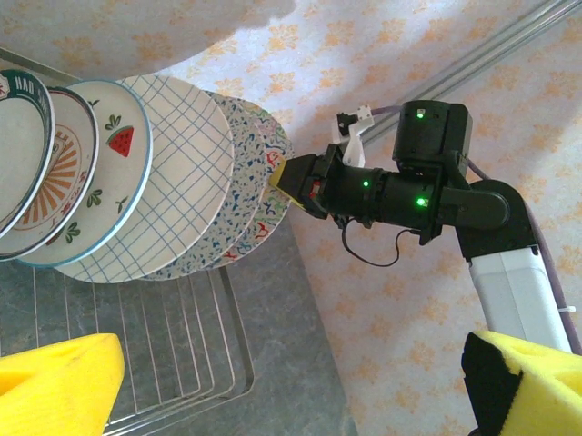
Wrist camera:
Laterally, the plate seen at (x=112, y=197) lies away from the gripper tips by 174 mm left.
The remaining forward travel before the fingers are even with the plate seen at (x=112, y=197) is 248 mm.
